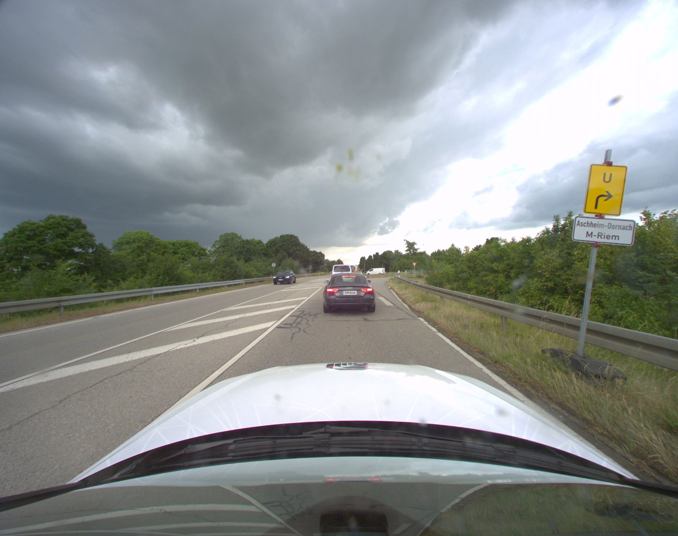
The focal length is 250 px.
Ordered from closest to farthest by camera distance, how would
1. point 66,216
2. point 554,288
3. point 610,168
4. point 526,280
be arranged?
point 610,168 → point 554,288 → point 526,280 → point 66,216

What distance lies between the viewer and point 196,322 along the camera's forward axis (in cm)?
751

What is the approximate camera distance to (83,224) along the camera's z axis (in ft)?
106

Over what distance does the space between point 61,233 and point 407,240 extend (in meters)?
69.2

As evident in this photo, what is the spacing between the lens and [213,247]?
75358mm

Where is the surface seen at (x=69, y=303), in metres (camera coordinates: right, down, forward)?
(-9.41, 1.26, 8.71)

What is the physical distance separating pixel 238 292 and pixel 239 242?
50.6 metres

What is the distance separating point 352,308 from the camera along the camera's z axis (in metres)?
8.45

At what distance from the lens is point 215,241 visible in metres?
74.5

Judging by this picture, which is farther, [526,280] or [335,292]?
[526,280]

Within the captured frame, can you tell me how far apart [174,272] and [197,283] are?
2.05 m

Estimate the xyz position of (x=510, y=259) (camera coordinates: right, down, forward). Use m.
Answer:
(15.00, -0.63, 22.80)

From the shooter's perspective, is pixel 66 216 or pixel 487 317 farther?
pixel 66 216

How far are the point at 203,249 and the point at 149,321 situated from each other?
55167 millimetres

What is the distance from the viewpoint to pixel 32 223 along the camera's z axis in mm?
28168

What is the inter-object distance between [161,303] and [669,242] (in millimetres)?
22535

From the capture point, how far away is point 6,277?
2579cm

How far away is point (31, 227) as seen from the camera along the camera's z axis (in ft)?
89.9

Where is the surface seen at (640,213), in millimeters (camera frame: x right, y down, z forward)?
(14696, -2582, 12542)

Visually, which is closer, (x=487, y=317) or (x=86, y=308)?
(x=487, y=317)

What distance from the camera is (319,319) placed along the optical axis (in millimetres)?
7766

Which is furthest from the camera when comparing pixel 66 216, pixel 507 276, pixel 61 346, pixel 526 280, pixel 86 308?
pixel 66 216

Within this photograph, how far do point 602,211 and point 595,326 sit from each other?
3.48m
